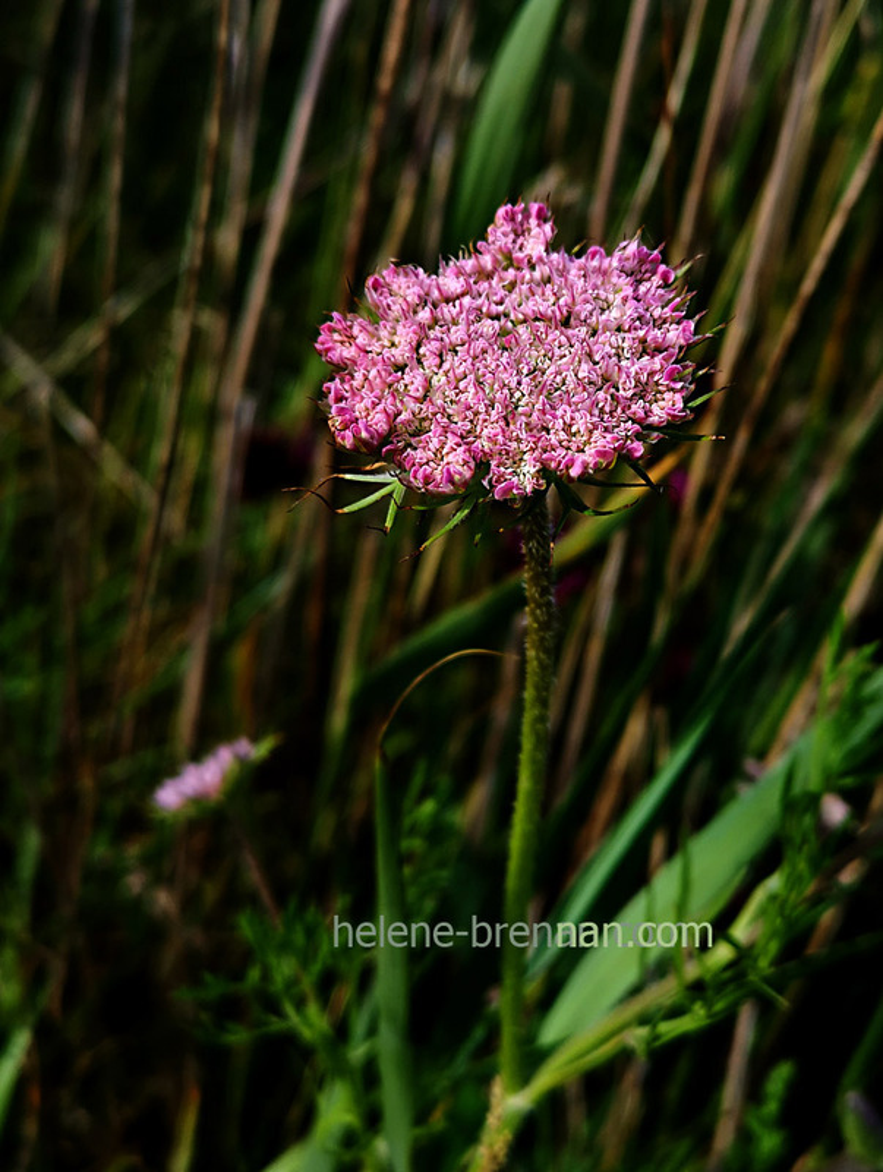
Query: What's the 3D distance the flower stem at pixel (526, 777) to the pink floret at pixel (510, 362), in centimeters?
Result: About 6.7 centimeters.
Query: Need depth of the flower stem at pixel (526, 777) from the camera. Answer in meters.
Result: About 0.254 meters.
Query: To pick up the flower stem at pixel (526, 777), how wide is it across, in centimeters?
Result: About 0.4 centimeters.
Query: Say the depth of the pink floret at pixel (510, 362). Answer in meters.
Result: About 0.234 meters.
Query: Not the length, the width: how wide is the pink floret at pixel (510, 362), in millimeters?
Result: About 56 millimeters.
